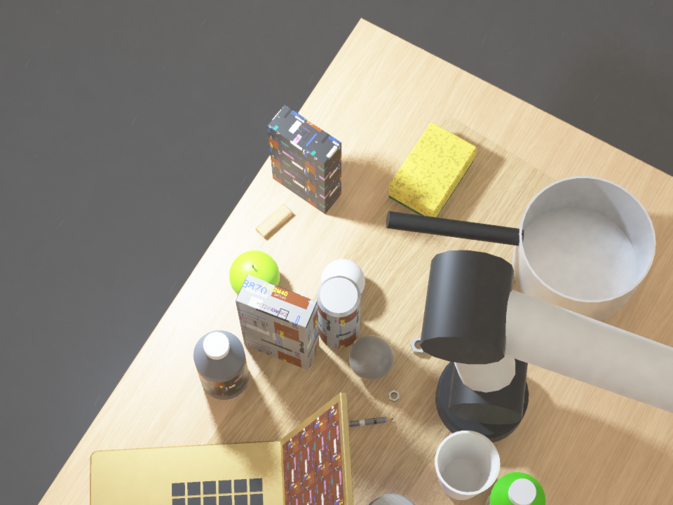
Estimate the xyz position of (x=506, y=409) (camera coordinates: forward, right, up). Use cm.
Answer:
(161.4, 19.6, -18.1)

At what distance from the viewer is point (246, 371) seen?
68.43 inches

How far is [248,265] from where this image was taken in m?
1.770

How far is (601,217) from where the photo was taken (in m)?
1.853

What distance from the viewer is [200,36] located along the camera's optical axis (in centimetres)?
274.4

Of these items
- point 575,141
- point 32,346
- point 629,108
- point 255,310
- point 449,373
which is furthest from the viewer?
point 629,108

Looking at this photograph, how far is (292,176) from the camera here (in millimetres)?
1820

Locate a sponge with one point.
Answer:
(432, 171)

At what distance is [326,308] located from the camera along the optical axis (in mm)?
1670

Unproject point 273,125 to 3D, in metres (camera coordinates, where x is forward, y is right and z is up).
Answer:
(1.728, -0.077, 0.156)

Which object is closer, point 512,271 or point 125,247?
point 512,271

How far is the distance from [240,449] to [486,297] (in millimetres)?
462

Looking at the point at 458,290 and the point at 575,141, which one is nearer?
the point at 458,290

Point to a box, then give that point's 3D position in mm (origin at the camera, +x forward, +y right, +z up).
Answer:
(305, 159), at (1739, -39, 115)

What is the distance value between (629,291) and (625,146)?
988 mm

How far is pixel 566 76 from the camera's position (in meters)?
2.711

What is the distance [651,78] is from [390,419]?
1.229m

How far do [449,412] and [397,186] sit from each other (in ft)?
1.009

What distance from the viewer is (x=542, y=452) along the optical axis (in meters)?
1.744
